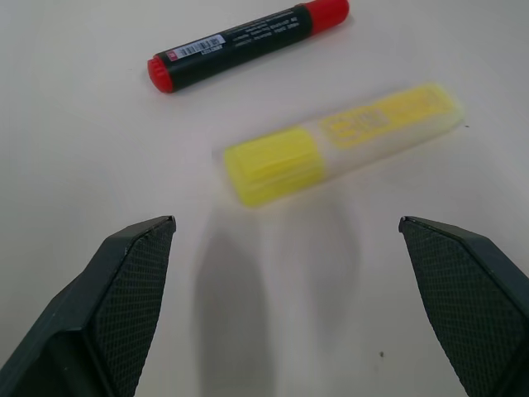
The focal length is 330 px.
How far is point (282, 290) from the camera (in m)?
0.112
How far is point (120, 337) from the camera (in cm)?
6.4
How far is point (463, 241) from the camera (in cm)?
7.4
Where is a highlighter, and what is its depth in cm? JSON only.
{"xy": [338, 141], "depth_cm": 13.7}
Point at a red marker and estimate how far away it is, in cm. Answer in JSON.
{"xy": [247, 41], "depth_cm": 16.4}
